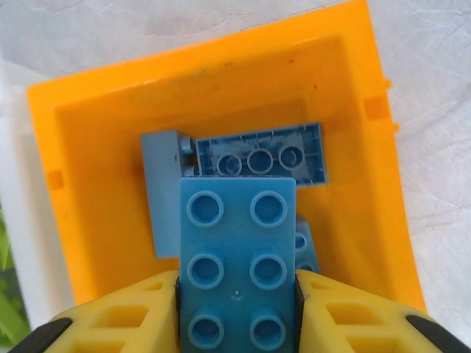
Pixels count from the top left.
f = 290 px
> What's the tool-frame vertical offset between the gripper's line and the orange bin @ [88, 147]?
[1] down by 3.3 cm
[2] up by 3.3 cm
[2]
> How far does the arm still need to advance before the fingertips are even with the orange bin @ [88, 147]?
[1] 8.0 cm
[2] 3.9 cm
[2]
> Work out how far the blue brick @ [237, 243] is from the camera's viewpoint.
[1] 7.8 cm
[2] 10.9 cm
[1]
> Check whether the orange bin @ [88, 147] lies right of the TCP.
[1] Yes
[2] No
[2]
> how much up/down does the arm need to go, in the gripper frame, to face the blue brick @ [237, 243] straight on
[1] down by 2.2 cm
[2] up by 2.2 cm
[2]
